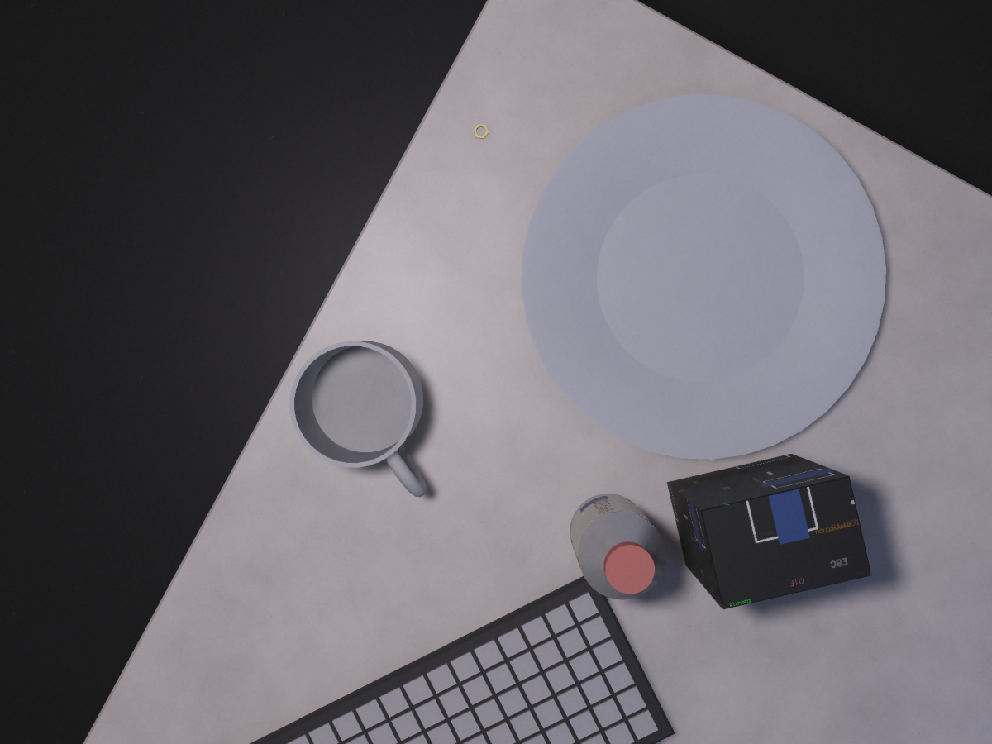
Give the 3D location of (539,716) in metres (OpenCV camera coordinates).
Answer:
(0.031, 0.247, 0.943)

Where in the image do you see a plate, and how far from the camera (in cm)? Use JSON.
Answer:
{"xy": [703, 276], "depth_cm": 94.8}

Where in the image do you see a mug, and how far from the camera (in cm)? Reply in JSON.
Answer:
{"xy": [360, 407], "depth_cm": 95.1}

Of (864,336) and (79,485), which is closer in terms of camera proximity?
(864,336)

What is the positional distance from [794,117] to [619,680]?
424 mm

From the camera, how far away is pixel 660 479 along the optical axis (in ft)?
3.136

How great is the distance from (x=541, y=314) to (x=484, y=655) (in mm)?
247

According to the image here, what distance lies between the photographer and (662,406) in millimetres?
944

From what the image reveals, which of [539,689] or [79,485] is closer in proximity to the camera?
[539,689]

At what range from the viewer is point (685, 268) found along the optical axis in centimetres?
94.8

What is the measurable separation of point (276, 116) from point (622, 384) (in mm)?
819

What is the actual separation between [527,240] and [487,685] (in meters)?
0.319

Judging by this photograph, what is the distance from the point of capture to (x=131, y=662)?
0.959 meters

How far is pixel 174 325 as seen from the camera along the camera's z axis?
161.2 centimetres

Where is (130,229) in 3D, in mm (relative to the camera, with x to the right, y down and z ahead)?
(-448, -175, 1609)

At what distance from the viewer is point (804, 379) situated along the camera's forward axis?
941 mm

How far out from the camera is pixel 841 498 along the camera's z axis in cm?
79.7

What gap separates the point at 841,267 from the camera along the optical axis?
37.03 inches
